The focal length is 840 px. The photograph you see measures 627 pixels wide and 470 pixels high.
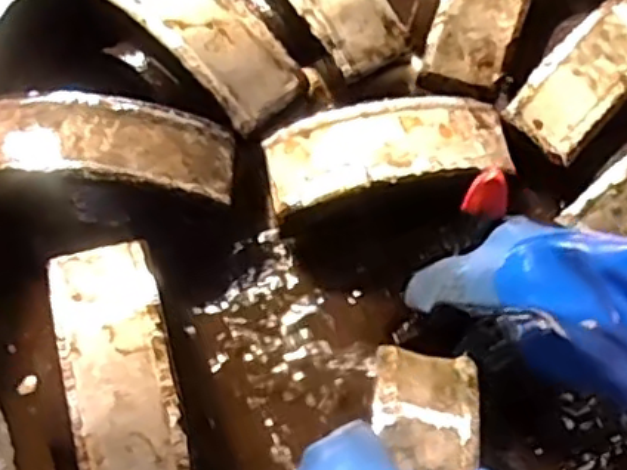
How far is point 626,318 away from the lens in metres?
0.378

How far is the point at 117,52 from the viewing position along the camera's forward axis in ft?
1.907

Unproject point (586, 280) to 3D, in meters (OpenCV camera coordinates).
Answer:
(0.131, 0.022, 0.398)

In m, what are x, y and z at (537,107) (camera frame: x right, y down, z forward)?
(0.151, -0.086, 0.564)

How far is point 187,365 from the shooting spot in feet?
1.725

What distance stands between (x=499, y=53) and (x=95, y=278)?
12.08 inches

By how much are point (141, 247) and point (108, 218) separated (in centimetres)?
3.9

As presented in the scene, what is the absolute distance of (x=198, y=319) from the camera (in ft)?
1.771

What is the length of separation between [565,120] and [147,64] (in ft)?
0.932

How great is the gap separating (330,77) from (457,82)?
0.289 ft

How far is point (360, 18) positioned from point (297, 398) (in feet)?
0.860

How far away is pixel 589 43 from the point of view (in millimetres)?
564

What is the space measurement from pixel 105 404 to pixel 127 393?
0.042 ft

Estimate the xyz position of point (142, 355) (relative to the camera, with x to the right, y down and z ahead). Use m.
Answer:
(-0.095, 0.067, 0.465)

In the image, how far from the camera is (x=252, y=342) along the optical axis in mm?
532

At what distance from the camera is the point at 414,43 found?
1.983ft

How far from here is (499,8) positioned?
0.580 m

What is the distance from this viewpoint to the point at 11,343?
0.539 meters
